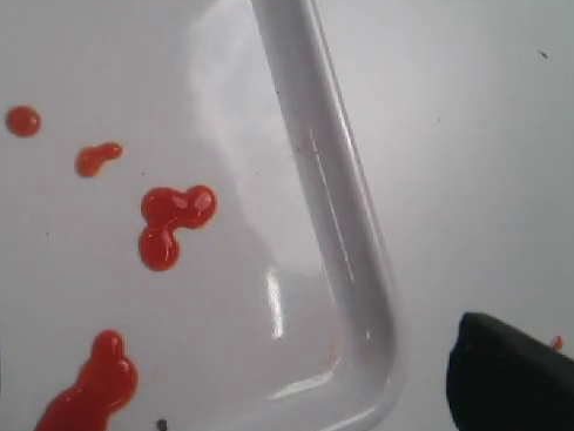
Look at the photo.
I want to know the distance between the gripper fingertips and the tray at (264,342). I need it in millimeters. No need to be exact. 64 millimeters
